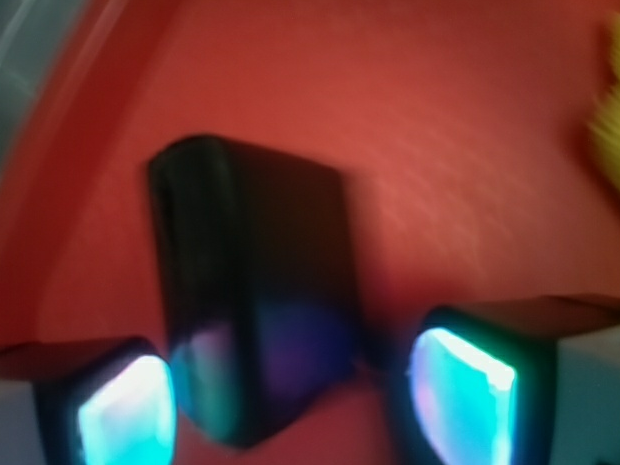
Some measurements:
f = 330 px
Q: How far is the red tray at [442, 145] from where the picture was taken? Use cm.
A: 7.9 cm
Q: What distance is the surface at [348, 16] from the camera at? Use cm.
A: 8.0 cm
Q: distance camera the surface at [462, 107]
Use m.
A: 0.079 m
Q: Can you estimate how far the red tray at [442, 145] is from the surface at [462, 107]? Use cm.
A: 1.1 cm
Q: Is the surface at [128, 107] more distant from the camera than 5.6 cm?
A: yes
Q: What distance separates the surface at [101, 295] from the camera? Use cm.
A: 8.3 cm
